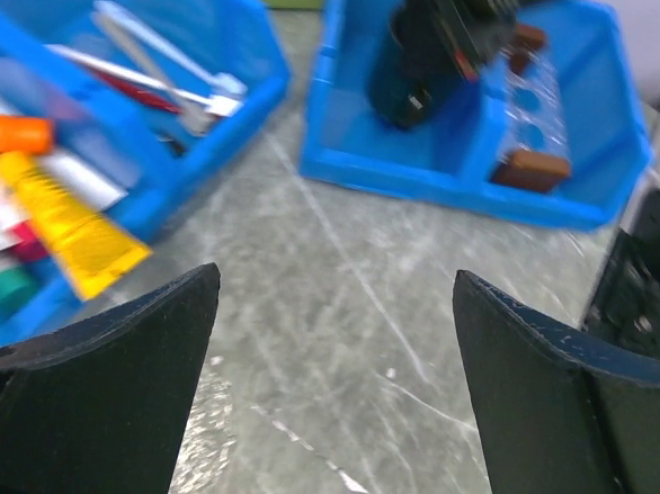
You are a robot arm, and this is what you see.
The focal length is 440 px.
### Is the yellow tube at 95,252 sitting left or right of the fingertips? Tell me briefly.
Should be left.

### remaining fingertip advance to the yellow tube at 95,252? Use mm. Tell me briefly.
85 mm ahead.

### Would the angled blue bin at 442,162 remain out ahead of the end effector after it moves 400 mm forward?
No

